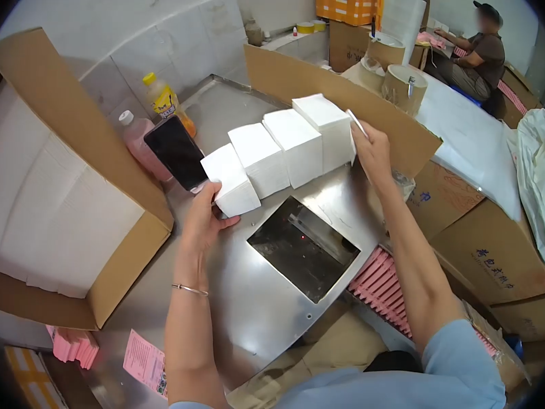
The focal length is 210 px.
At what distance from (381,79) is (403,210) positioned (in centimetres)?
33.5

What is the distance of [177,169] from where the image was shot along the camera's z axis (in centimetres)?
47.1

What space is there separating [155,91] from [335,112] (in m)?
0.378

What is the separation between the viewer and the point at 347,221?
38.2 centimetres

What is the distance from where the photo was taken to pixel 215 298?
1.236ft

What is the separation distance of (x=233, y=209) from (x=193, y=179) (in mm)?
169

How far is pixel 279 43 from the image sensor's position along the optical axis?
76.3 cm

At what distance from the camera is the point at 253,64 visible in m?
0.431

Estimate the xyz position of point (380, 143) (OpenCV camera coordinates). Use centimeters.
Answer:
(17.8, -9.9, 30.1)

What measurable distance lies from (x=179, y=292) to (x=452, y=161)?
1.924ft

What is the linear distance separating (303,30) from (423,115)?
0.808 m

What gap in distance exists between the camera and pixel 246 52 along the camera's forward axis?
1.342 ft

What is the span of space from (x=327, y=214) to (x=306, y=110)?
7.80 inches

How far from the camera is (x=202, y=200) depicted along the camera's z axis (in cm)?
30.6

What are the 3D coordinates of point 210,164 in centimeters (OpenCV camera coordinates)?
(-11.3, -7.3, 36.7)

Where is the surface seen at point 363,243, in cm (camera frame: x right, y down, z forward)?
(16.8, 7.3, 35.7)

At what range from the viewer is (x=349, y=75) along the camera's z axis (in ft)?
1.554

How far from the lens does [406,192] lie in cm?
37.5
